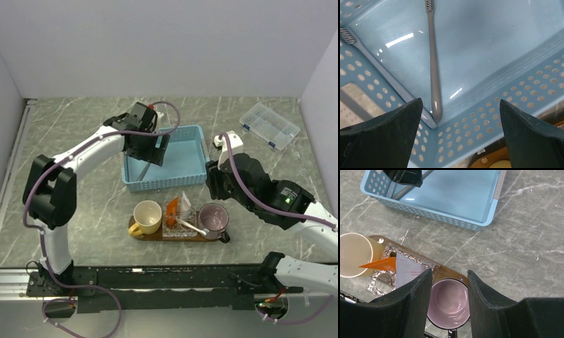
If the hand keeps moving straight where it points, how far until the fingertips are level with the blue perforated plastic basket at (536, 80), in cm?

6.1 centimeters

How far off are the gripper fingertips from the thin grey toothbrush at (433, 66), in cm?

9.0 centimeters

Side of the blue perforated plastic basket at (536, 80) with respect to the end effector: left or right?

Right

